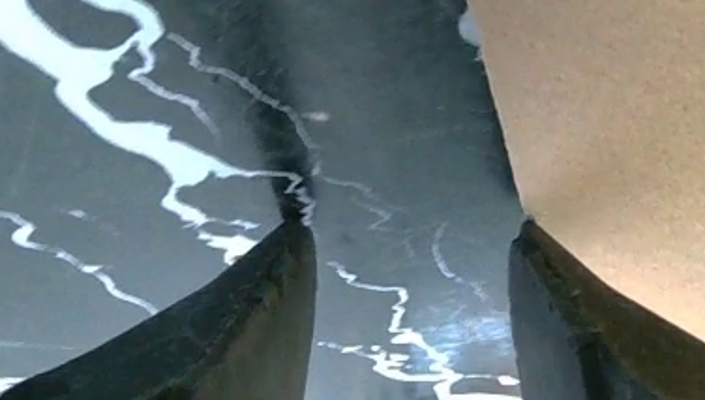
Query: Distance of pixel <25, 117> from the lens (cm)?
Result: Approx. 11.4cm.
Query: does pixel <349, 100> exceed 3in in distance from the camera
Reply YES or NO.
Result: YES.
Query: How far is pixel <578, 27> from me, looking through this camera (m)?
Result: Approx. 0.098m.
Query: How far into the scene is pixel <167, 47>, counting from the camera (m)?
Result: Approx. 0.101m.
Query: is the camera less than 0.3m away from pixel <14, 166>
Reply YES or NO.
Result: YES.
